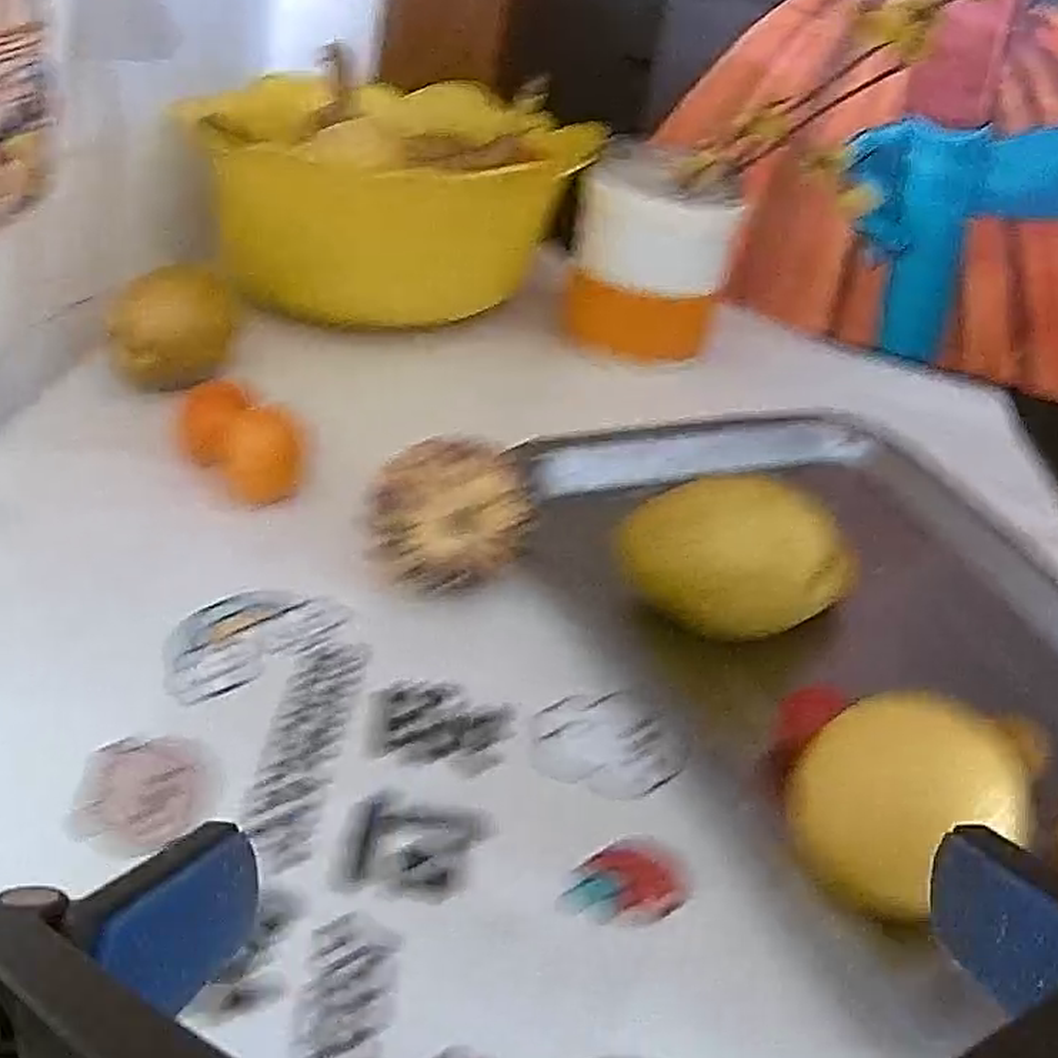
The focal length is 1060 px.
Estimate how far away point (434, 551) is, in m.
0.325
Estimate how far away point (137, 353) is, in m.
0.401
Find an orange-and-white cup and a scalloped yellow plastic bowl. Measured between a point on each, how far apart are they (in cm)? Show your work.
Orange-and-white cup: at (653, 242), depth ~ 49.0 cm
Scalloped yellow plastic bowl: at (351, 247), depth ~ 45.1 cm
Gap in the image plane ~ 13.8 cm
Depth gap = 49.0 - 45.1 = 3.9 cm
Total distance = sqrt(gap in the image plane**2 + depth gap**2) = sqrt(13.8**2 + 3.9**2) = 14.3 cm
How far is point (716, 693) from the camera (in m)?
0.330
